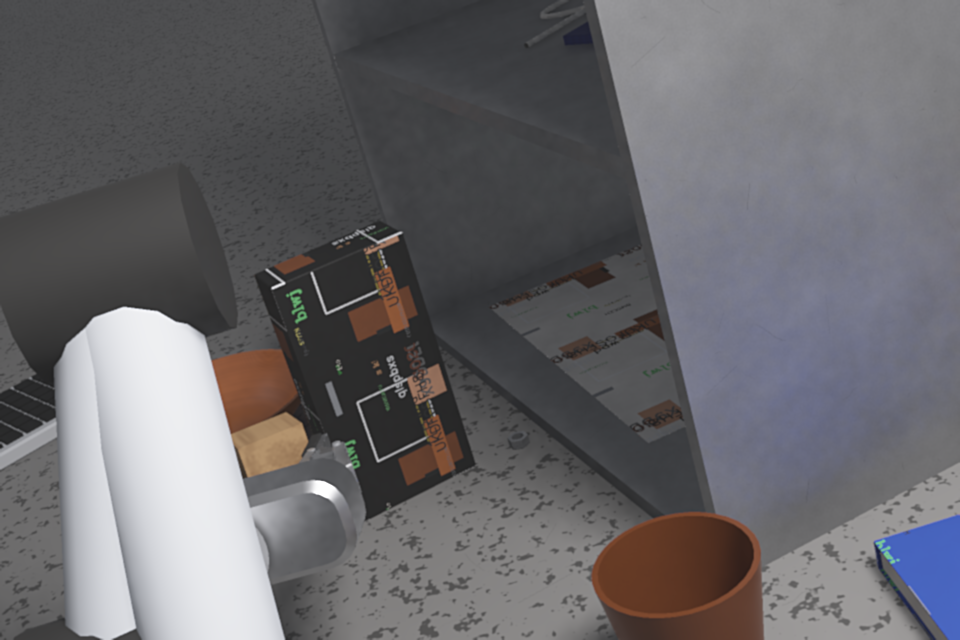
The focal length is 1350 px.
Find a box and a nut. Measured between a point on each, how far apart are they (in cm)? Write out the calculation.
Box: at (369, 363), depth: about 86.3 cm
Nut: at (518, 440), depth: about 92.1 cm
Gap across the image: about 11.1 cm
Depth gap = 92.1 - 86.3 = 5.8 cm
Distance = sqrt(gap across the image^2 + depth gap^2) = sqrt(11.1^2 + 5.8^2) = 12.5 cm
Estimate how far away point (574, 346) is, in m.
1.017
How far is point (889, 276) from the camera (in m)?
0.715
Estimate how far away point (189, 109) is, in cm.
221.3
